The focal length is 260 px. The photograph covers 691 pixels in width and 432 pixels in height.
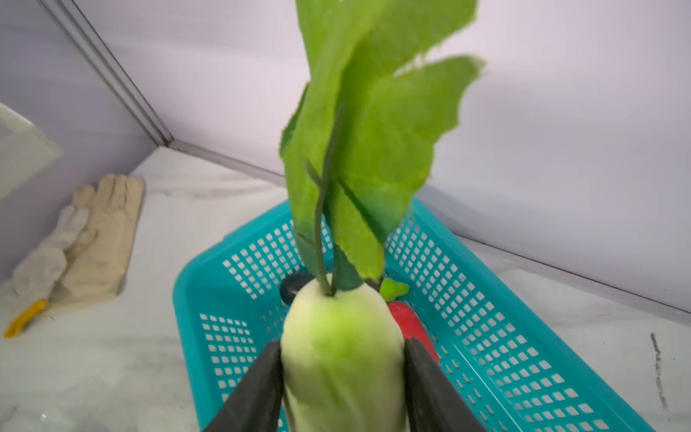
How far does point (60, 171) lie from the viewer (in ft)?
1.461

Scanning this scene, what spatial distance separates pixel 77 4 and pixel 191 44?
0.228 m

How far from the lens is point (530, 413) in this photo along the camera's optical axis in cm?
24.7

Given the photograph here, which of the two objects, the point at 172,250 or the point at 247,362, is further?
the point at 172,250

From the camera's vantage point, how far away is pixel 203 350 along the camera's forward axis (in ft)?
0.753

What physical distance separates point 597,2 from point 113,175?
27.32 inches

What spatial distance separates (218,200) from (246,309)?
208mm

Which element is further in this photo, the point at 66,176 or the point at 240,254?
the point at 66,176

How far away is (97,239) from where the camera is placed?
1.387 ft

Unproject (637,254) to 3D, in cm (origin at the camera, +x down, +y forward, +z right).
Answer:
(3.8, 28.2, 31.1)

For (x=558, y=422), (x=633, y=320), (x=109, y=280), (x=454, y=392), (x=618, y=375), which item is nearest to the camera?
(x=454, y=392)

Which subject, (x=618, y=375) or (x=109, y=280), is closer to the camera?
(x=618, y=375)

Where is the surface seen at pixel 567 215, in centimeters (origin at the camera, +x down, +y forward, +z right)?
(-0.2, 28.1, 23.8)

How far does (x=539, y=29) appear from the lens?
179mm

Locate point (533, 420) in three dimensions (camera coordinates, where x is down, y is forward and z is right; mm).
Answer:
(175, 247, 173)

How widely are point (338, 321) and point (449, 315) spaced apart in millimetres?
257

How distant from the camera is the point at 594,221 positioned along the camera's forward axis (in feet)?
0.897

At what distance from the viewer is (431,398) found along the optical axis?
0.226ft

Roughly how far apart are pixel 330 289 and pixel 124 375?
38.8cm

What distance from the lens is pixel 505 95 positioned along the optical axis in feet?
0.723

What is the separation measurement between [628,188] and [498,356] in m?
0.185

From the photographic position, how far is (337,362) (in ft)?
0.249

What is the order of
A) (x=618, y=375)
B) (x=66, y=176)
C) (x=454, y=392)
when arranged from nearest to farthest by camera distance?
(x=454, y=392) < (x=618, y=375) < (x=66, y=176)
